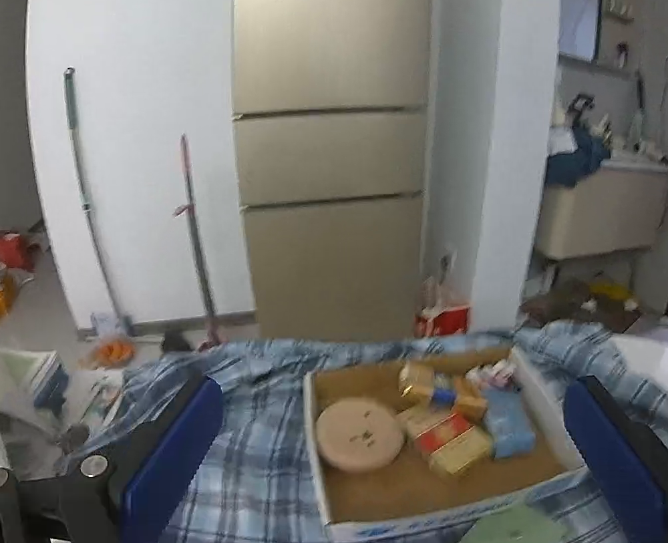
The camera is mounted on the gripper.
Depth of the cardboard box at (448, 500) from the viewer? (Unit: cm)
Answer: Approx. 32.5 centimetres
How far off is the spot at pixel (276, 359) from whoever took this picture? (Unit: cm)
Answer: Approx. 46.4 centimetres
Distance of the spot at pixel (378, 211) from the lens? (Unit: cm)
Answer: Approx. 117.9 centimetres
